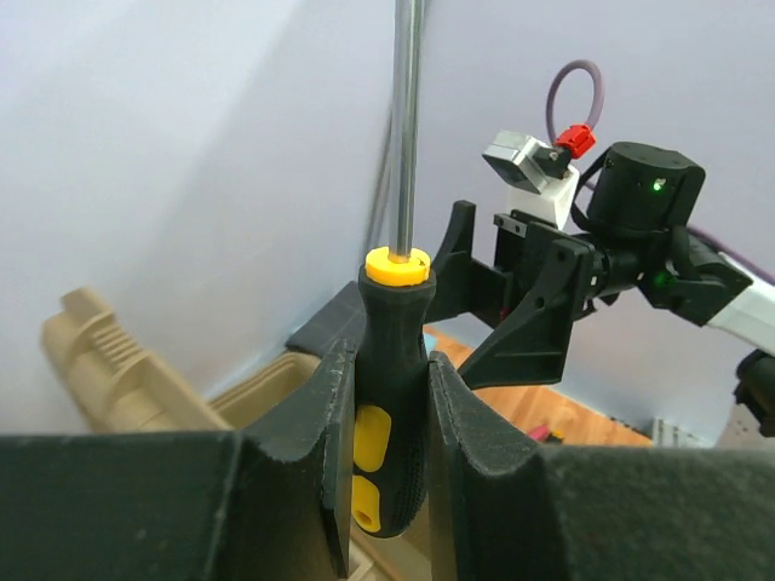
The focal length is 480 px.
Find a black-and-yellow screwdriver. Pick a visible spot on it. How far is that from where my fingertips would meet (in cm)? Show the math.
Where the fingertips would meet: at (392, 353), depth ~ 14.9 cm
Black-and-yellow screwdriver: at (396, 279), depth ~ 11.9 cm
Ahead = object depth - fingertip depth = 11.9 - 14.9 = -3.0 cm
Right of the fingertips ~ 0.1 cm
Down from the fingertips ~ -2.2 cm
Distance = sqrt(ahead**2 + right**2 + down**2) = sqrt((-3.0)**2 + 0.1**2 + (-2.2)**2) = 3.7 cm
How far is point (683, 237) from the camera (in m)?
0.371
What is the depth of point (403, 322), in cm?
12.1
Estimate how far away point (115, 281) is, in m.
0.549
